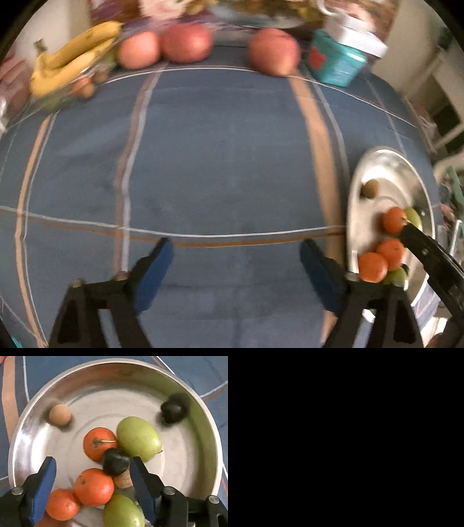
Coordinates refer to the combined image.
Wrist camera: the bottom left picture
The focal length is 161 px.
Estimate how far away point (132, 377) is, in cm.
18.5
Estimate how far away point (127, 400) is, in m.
0.191
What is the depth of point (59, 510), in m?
0.129
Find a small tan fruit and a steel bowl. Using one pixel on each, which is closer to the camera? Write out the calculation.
Small tan fruit: at (61, 415), depth ≈ 18.3 cm
Steel bowl: at (194, 406), depth ≈ 14.9 cm
Compare the depths: 14.9 < 18.3
Closer: steel bowl
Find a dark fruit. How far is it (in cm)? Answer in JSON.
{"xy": [115, 461], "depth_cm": 13.1}
